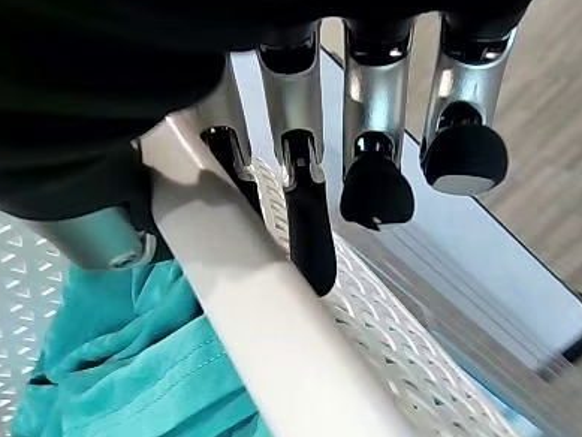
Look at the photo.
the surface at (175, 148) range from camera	10.8 cm
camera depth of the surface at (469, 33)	8.9 cm
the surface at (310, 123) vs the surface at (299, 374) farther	The surface at (310, 123)
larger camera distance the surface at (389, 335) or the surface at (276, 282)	The surface at (389, 335)
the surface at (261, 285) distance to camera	8.3 cm
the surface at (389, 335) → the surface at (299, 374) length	7.6 cm
